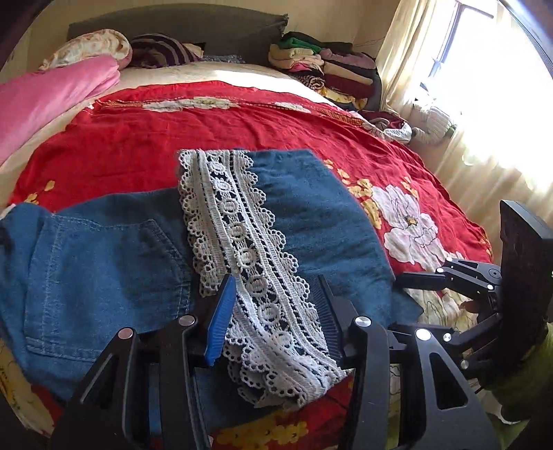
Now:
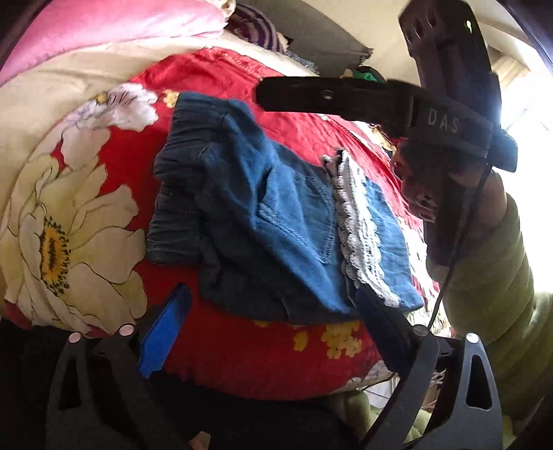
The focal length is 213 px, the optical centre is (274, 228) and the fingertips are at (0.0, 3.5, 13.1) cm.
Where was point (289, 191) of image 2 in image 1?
[94, 275]
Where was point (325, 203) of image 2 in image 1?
[166, 256]
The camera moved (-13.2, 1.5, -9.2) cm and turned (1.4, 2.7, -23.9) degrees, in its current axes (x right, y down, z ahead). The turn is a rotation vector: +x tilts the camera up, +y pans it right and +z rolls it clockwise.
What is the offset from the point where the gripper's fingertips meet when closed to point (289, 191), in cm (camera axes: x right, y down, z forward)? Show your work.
Same point in image 1: (94, 275)
Lens distortion: too large to triangulate
Depth by eye ≈ 17.2 cm
Right of the camera = (x - centre x) × depth / focal length = (289 - 274) × 17.2 / 213 = 1.2 cm
Down from the camera = (y - centre y) × depth / focal length = (191 - 228) × 17.2 / 213 = -3.0 cm
From the fingertips = (right, down, depth) - fingertips = (1.2, -3.0, 17.2) - (0.0, 3.5, 13.1) = (1.2, -6.5, 4.1) cm
If I closed now, would that point be between the fingertips? no
